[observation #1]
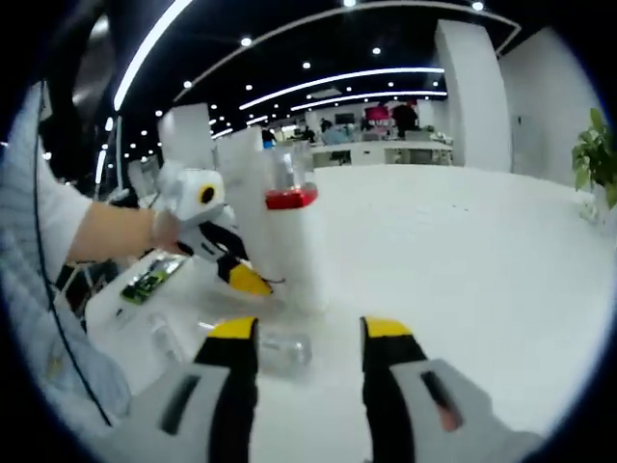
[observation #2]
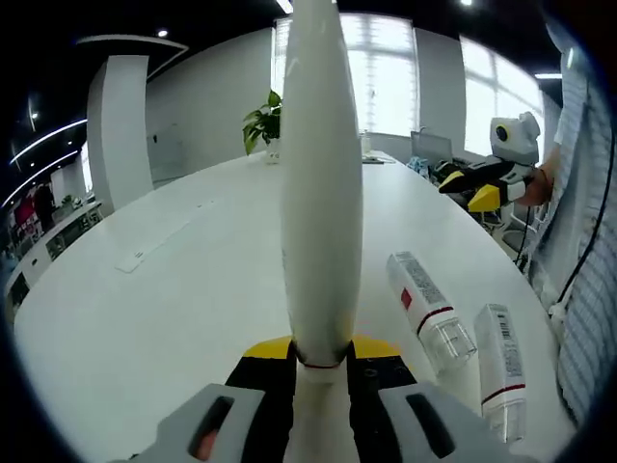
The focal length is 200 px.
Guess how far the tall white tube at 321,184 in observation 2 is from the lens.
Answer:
From where the picture was taken, the tall white tube at 321,184 in observation 2 is about 0.056 m away.
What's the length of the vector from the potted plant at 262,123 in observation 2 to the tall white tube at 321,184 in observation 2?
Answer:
The actual distance between the potted plant at 262,123 in observation 2 and the tall white tube at 321,184 in observation 2 is close to 0.992 m.
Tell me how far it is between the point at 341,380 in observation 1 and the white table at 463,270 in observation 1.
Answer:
Straight-line distance, the point at 341,380 in observation 1 to the white table at 463,270 in observation 1: 0.209 m.
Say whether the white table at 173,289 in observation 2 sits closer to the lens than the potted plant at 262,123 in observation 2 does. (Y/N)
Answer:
Y
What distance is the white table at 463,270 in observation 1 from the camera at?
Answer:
From the lens, the white table at 463,270 in observation 1 is about 0.212 m away.
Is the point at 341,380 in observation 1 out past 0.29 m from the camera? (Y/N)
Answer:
N
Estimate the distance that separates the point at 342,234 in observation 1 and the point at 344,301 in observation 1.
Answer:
The point at 344,301 in observation 1 lies at a distance from the point at 342,234 in observation 1 of about 0.174 m.
